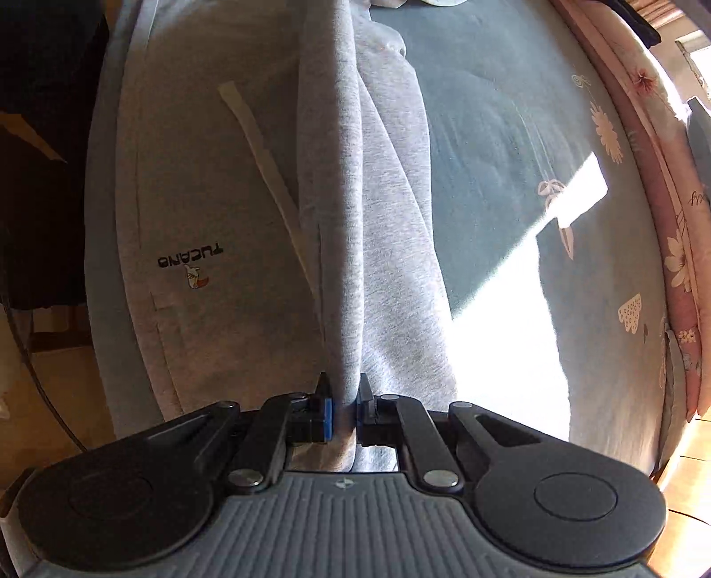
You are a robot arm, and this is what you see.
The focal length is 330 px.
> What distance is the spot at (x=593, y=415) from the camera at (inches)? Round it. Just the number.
15
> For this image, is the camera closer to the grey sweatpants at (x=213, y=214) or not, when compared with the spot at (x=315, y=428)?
no
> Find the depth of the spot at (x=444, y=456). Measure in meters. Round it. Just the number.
0.07
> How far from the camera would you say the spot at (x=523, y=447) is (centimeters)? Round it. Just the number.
6
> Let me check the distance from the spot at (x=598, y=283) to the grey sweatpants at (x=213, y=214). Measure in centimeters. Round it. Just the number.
51
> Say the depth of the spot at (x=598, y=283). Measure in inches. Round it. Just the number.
15
